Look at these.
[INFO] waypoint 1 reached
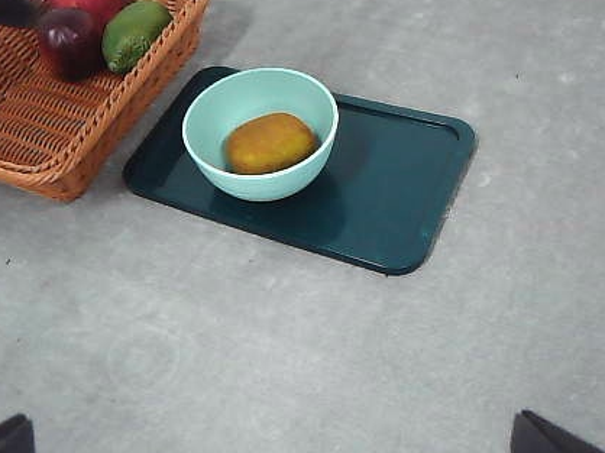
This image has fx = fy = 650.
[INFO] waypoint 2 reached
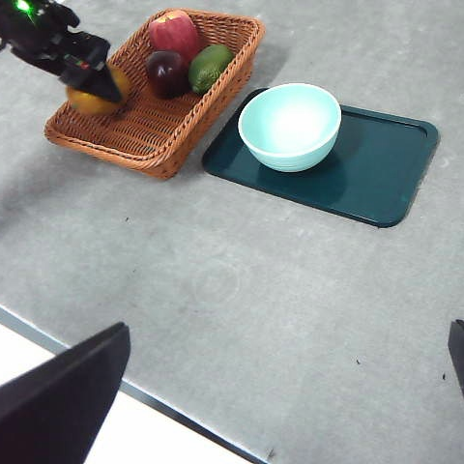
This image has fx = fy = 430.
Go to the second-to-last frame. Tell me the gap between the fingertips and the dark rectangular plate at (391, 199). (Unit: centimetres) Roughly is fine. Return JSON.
{"value_cm": 41}

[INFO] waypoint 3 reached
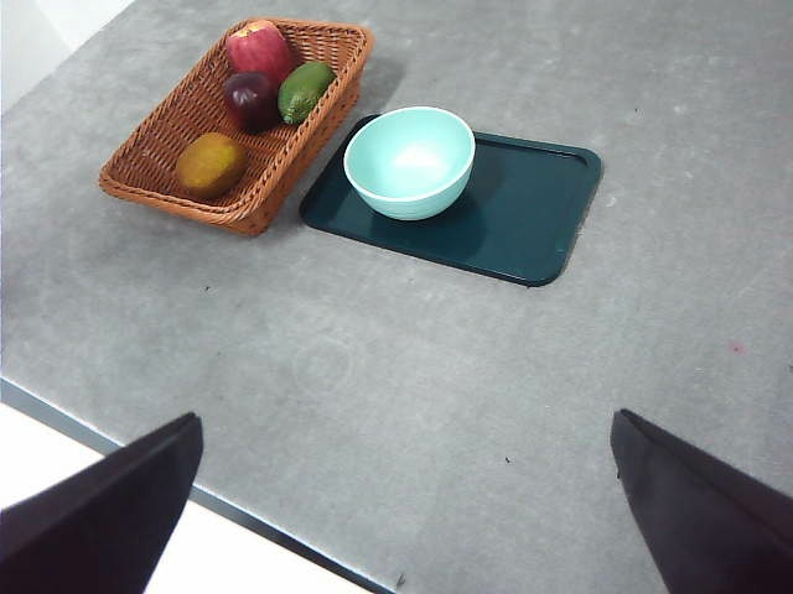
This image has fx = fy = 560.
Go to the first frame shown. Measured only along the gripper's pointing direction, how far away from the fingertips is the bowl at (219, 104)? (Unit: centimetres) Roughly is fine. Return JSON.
{"value_cm": 44}

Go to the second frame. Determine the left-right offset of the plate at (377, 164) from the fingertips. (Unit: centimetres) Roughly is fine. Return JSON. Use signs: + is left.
{"left_cm": -11}

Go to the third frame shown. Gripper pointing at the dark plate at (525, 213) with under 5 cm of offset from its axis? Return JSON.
{"value": false}

